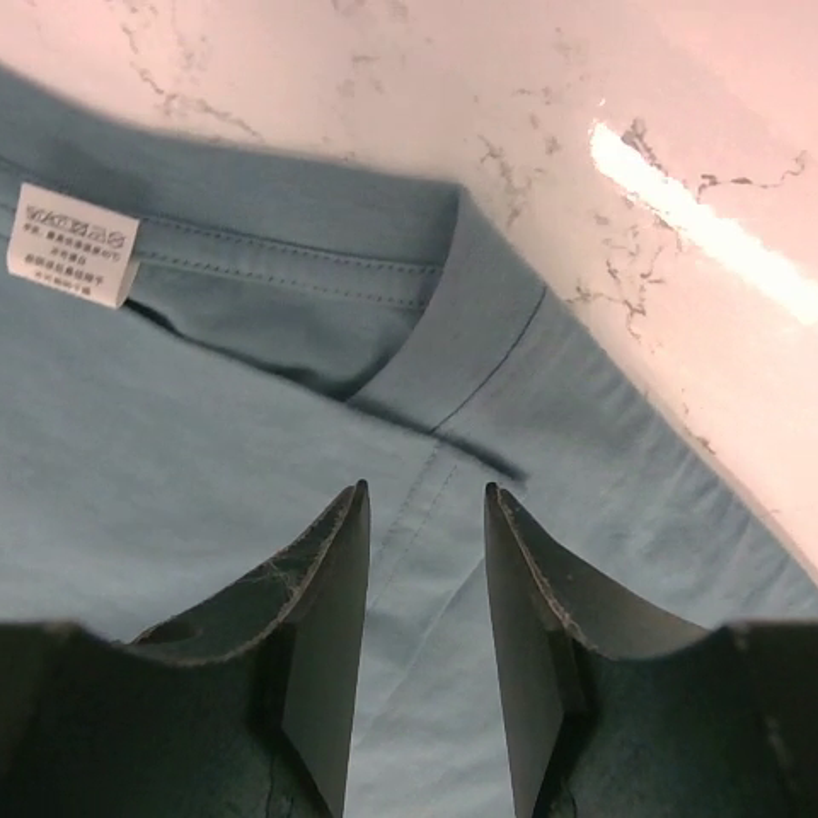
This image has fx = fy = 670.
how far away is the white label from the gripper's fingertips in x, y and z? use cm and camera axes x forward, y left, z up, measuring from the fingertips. (0.5, 8.3, 5.9)
